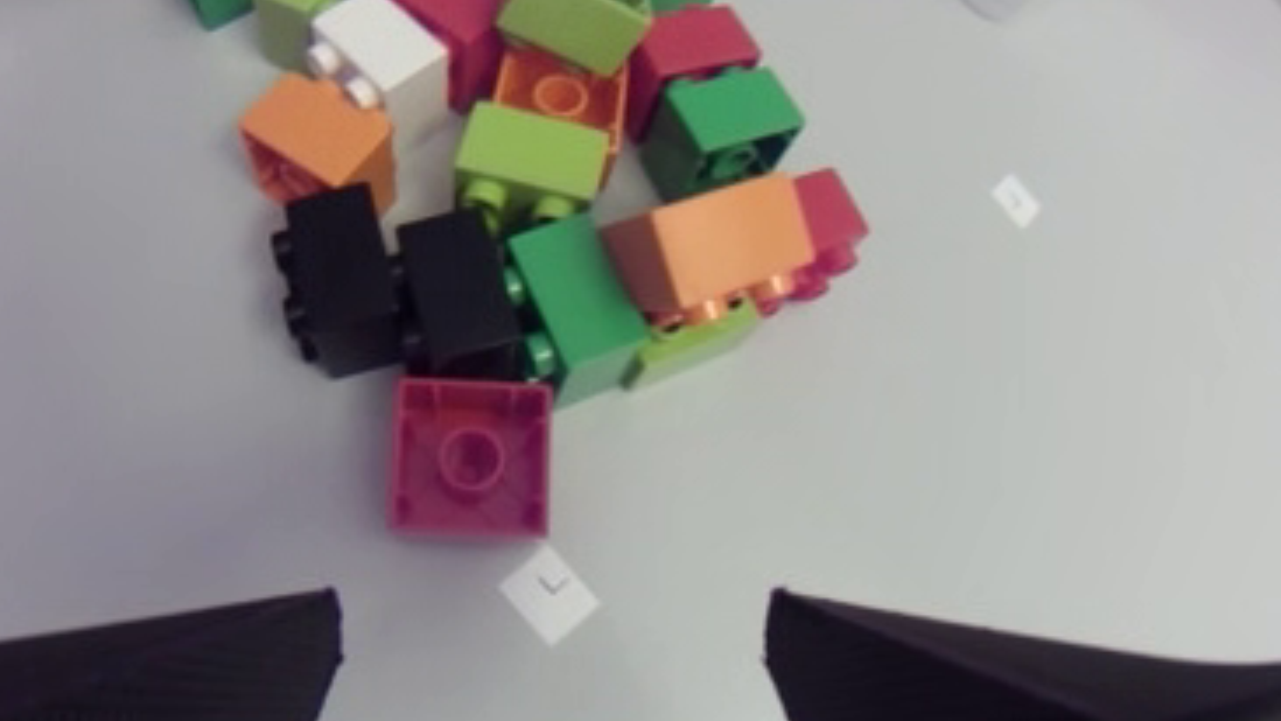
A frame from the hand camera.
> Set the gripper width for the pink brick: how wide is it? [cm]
3.2 cm.
